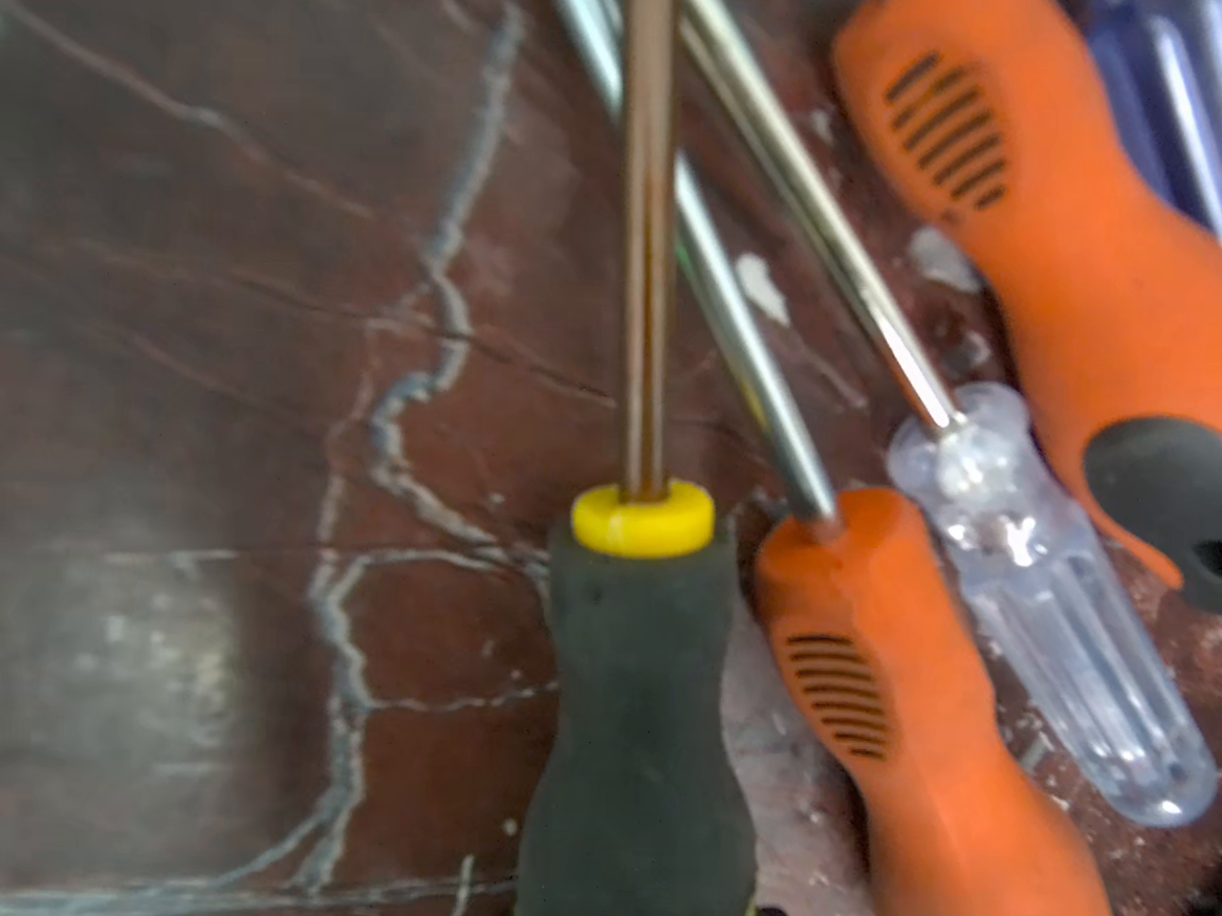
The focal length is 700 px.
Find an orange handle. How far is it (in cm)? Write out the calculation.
Location: (987, 887)
Edge pixels: (870, 864), (1041, 794)
Apparent size = √((1041 − 870)² + (864 − 794)²) = 185 px
Actual size ≈ 2.2 cm
Depth = focal length × actual size ÷ apparent size = 700 × 2.2 ÷ 185 = 8.3 cm
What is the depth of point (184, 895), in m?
0.083
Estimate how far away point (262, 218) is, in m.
0.064
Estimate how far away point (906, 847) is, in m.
0.085
